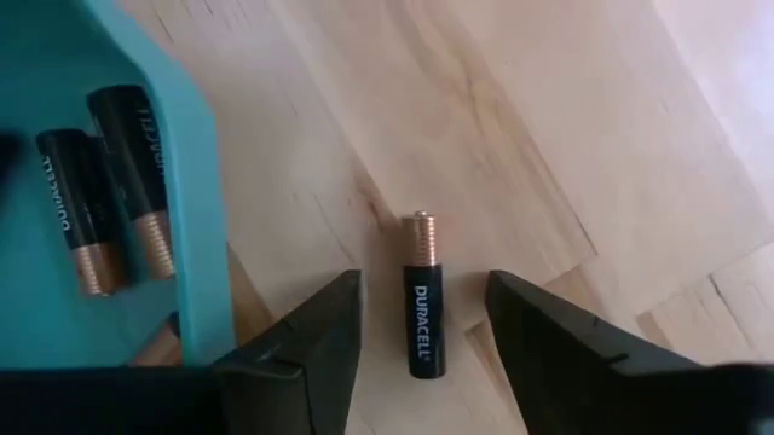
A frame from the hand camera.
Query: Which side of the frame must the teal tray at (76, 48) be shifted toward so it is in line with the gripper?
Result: right
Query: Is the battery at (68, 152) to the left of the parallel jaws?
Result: Yes
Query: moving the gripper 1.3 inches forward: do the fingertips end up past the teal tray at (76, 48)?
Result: Yes
